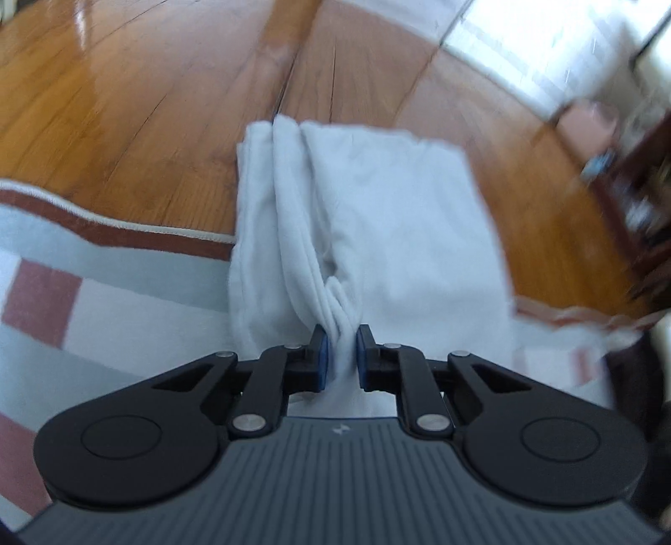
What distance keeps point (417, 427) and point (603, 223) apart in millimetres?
1075

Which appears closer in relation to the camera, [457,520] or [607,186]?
[457,520]

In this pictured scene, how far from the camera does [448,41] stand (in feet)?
2.79

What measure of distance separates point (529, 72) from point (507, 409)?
1412 mm

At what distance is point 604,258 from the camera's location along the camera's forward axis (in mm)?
589

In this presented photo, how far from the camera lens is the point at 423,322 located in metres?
0.22

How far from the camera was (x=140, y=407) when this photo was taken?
0.203 feet

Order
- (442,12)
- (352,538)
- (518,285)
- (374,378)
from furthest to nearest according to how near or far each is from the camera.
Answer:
(442,12), (518,285), (374,378), (352,538)

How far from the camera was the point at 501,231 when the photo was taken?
1.356 feet

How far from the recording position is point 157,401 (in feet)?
0.22

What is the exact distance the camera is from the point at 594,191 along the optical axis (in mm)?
808

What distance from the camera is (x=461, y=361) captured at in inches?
3.62

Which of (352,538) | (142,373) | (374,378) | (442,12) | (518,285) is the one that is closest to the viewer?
(352,538)

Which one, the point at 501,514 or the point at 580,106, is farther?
the point at 580,106

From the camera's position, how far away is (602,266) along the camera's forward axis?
1.825ft

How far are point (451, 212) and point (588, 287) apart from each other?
431 millimetres

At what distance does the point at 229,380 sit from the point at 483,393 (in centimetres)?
7.1

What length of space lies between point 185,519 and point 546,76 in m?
1.53

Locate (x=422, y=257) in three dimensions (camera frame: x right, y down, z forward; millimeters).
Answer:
(67, -12, 239)

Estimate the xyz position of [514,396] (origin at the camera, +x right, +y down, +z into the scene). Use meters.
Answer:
(0.046, 0.032, 0.068)

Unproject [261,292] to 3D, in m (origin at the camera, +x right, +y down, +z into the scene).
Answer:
(-0.044, 0.012, 0.184)

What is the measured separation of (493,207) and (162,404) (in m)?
0.48

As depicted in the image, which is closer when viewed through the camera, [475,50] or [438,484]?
[438,484]
